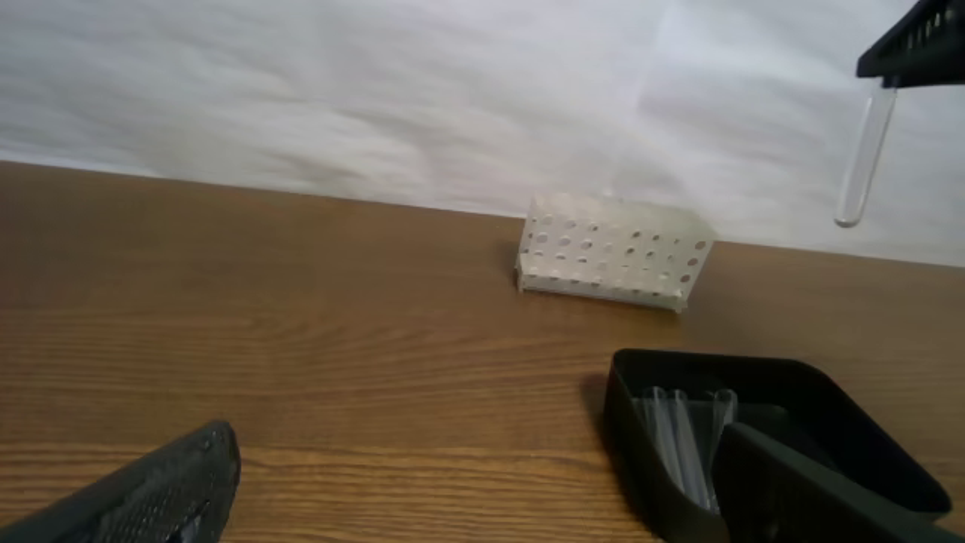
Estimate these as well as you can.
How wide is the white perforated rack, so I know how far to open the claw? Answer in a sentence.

Width-wise, the white perforated rack comes in at 0.099 m.

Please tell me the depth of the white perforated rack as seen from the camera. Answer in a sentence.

The white perforated rack lies at roughly 0.490 m from the camera.

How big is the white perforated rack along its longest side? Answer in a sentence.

The estimated length of the white perforated rack is 0.190 m.

